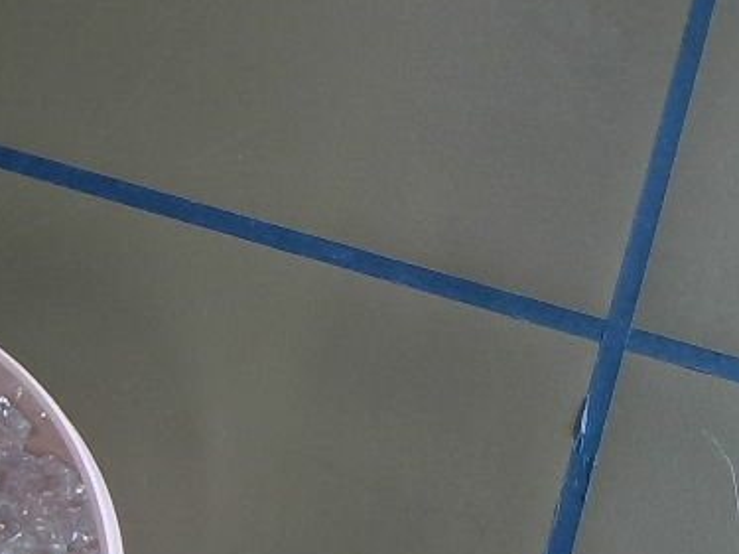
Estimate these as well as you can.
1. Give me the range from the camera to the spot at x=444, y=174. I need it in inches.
15.7 inches
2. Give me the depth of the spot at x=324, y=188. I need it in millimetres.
400 millimetres
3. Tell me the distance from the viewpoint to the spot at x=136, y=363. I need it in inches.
15.1 inches
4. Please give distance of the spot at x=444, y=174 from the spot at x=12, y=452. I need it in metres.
0.207 metres
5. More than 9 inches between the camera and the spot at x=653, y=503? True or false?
True
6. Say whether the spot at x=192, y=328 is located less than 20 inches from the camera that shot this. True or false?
True
